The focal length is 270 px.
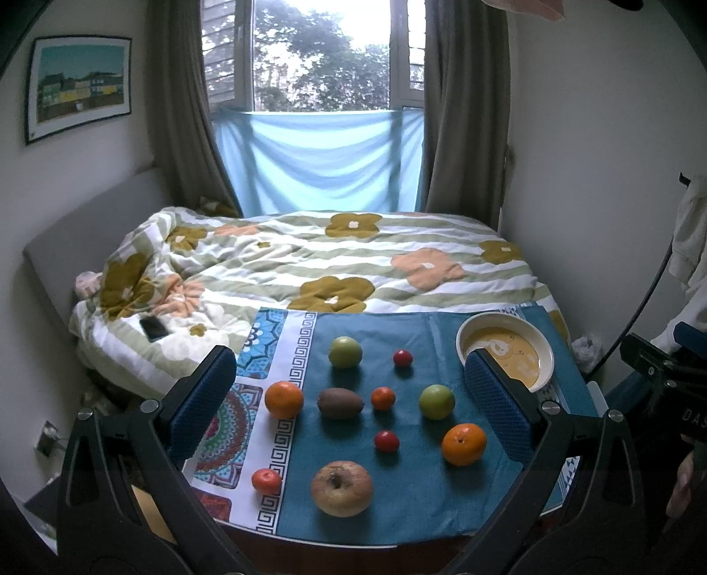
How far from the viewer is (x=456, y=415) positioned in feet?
1.15

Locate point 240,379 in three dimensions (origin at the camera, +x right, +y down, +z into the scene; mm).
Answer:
(-190, 184, 409)

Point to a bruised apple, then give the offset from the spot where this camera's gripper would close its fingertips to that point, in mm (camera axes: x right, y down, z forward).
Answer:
(341,488), offset (-11, 201, 95)

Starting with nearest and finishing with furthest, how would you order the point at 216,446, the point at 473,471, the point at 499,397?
the point at 499,397
the point at 473,471
the point at 216,446

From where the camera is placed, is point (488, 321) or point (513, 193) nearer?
point (488, 321)

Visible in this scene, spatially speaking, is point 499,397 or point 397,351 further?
point 397,351

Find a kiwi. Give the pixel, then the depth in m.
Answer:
[340, 403], 0.349 m

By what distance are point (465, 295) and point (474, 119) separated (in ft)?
3.50

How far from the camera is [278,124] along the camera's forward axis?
1455 mm

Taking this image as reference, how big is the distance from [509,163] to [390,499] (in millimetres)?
1661

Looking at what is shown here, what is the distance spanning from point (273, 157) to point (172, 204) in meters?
0.74

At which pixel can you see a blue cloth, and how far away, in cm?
[410,495], 25.1 cm

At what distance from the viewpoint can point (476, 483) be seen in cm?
25.0

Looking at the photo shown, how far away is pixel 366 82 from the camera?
1358 millimetres

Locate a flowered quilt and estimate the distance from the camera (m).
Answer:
[335,265], 1.061 m

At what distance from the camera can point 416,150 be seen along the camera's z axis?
1.55 m

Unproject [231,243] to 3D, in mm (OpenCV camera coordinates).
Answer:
(-549, -126, 1157)

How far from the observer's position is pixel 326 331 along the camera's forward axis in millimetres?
518

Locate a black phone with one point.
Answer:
(154, 328)

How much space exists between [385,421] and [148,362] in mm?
707

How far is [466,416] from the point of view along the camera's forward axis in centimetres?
34.6

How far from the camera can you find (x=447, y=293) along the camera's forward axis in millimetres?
916
